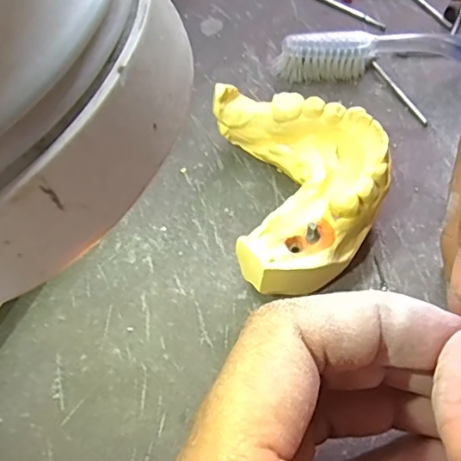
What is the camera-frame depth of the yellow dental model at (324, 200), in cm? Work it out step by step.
Opposite edges: (295, 92), (295, 295)
Actual span across the view ≈ 6.9 cm
Apparent span = 295 - 92 = 203 px
Focal length ≈ 530 px
Distance = focal length * actual span / apparent span = 530 * 6.9 / 203 = 18.0 cm
